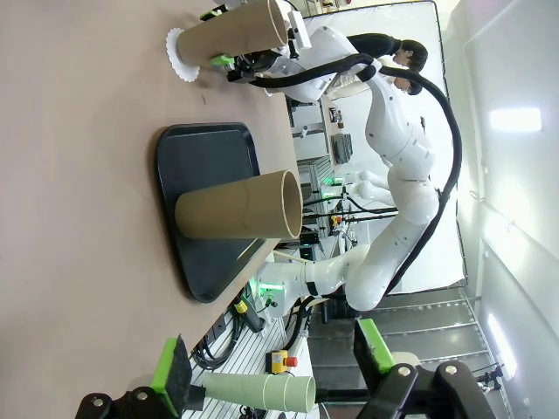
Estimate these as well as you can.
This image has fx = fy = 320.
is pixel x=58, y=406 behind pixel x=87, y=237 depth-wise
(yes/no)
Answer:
No.
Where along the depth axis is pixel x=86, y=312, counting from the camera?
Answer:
Roughly 26.2 centimeters.
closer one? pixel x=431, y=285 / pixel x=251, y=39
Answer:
Pixel x=251, y=39.
